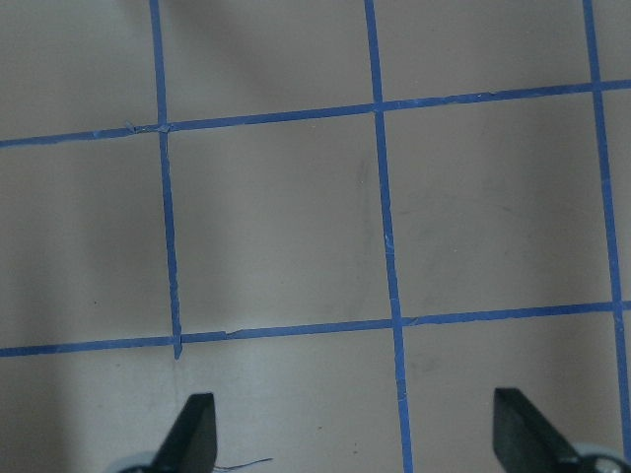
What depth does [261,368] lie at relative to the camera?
20.15 inches

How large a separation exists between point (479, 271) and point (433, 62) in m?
0.23

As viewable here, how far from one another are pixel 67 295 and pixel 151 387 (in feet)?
0.47

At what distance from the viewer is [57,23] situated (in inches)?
20.68

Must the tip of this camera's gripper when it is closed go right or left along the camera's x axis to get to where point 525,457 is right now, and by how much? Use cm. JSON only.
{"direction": "right", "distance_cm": 4.4}

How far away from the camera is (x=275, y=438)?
0.51 metres

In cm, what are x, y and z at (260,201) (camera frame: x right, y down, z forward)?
(-6.3, -3.9, 51.3)

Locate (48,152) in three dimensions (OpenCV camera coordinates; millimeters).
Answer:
(-308, -97, 525)

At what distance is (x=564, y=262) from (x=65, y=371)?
0.57 m

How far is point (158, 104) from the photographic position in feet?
1.70

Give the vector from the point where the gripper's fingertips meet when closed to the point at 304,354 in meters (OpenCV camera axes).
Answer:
(-0.027, 0.073, 0.350)

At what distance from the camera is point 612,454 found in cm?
49.2

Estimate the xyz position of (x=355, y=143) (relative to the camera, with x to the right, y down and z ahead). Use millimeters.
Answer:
(42, -103, 508)

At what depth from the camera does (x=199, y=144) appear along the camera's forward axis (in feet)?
1.70

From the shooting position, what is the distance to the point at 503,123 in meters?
0.50

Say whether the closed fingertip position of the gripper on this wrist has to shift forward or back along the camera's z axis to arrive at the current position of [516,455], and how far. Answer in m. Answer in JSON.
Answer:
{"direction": "back", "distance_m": 0.032}

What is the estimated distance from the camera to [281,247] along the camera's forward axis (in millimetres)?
512

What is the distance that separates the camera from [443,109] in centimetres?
50.4

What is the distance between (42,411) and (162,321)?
6.87 inches

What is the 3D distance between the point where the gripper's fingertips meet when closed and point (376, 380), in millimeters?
364

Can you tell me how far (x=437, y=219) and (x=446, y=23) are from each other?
8.53 inches

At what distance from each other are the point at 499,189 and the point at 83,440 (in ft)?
1.79
